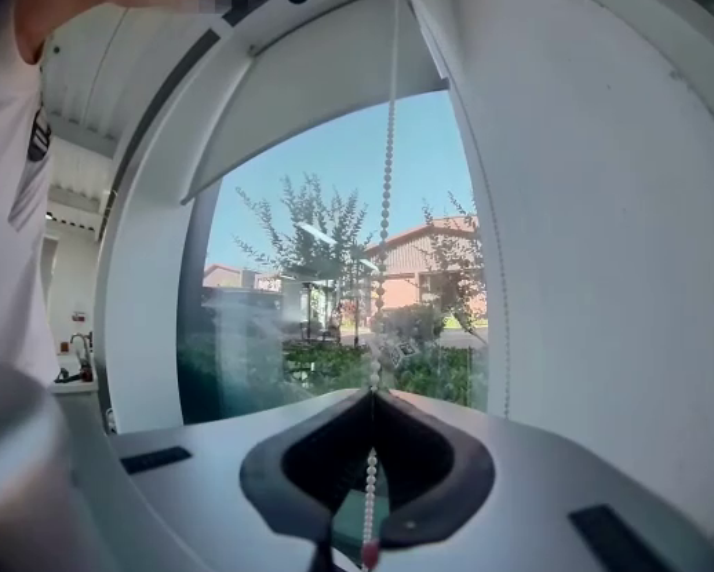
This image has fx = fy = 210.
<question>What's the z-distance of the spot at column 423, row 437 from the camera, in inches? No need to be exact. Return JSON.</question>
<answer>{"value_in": 3}</answer>
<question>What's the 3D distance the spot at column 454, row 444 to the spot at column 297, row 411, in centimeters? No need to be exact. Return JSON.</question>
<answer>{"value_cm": 6}</answer>
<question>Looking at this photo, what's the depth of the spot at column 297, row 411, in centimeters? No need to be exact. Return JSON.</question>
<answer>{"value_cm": 8}</answer>
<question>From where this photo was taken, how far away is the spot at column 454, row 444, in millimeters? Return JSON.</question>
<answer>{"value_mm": 57}</answer>
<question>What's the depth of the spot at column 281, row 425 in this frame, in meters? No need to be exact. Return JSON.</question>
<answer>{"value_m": 0.07}</answer>
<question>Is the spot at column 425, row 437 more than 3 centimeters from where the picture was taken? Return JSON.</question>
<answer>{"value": true}</answer>
